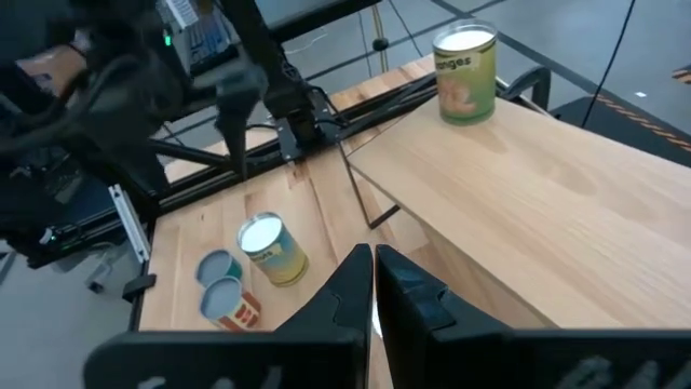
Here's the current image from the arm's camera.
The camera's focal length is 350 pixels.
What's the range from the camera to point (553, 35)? 88.2in
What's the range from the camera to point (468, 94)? 15.4in
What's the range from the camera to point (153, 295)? 23.0in
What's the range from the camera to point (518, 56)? 86.7in
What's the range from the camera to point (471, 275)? 17.9in
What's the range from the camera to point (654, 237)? 10.9in
